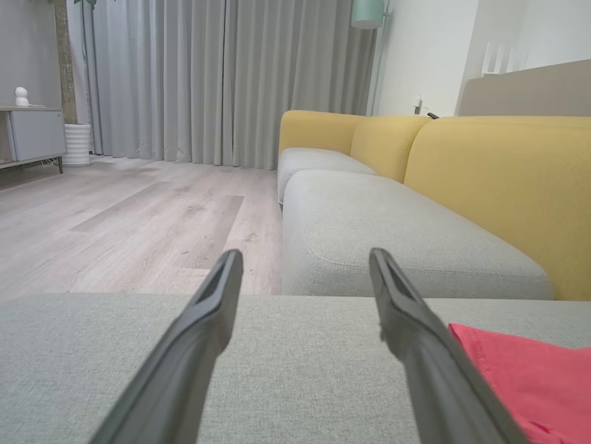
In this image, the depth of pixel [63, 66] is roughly 2.63 metres.
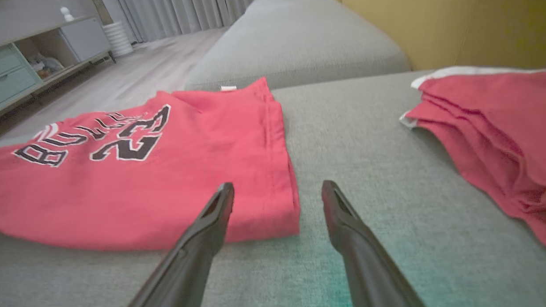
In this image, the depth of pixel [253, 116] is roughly 0.22 metres.
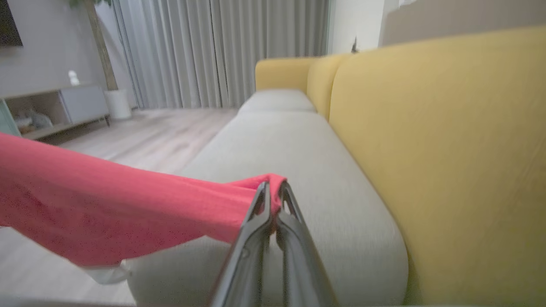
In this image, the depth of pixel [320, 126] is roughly 1.00 metres.
